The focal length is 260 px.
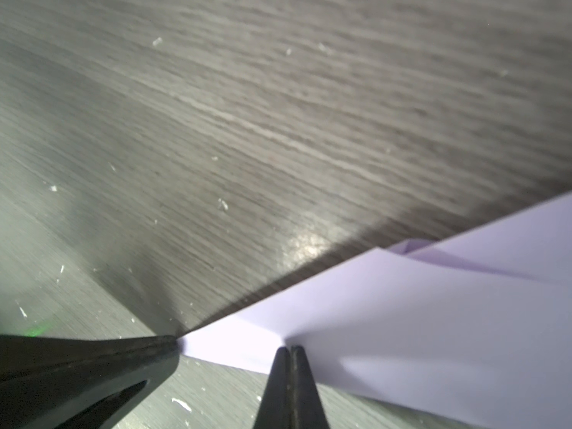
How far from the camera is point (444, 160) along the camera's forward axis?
57 millimetres

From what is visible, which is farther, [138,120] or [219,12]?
[138,120]

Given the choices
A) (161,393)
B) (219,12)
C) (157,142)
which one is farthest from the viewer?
(161,393)

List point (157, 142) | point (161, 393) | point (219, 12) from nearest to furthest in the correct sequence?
1. point (219, 12)
2. point (157, 142)
3. point (161, 393)

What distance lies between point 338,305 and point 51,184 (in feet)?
0.540

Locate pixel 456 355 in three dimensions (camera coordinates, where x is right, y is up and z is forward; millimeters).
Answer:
(45, -35, 67)

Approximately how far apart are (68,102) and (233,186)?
0.091m

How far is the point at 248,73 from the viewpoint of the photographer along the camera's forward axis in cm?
7.3

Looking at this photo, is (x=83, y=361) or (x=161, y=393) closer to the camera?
(x=83, y=361)

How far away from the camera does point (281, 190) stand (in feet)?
0.260

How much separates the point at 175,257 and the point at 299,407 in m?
0.076

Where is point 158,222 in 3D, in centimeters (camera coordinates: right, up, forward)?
(-5.4, -0.3, 11.2)

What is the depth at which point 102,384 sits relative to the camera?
0.325 ft

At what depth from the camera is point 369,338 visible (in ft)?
0.256

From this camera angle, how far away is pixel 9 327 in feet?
0.925

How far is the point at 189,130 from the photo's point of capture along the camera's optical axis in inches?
3.50

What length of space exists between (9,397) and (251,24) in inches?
4.92

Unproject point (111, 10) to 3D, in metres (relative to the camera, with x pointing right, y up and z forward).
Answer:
(-0.059, 0.065, 0.089)

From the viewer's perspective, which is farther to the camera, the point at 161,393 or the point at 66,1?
the point at 161,393

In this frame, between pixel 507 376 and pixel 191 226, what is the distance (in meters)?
0.106

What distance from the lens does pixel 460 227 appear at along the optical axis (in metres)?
0.059

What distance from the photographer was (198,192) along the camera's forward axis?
9.6 cm

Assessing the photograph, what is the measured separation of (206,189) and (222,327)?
5.6 centimetres
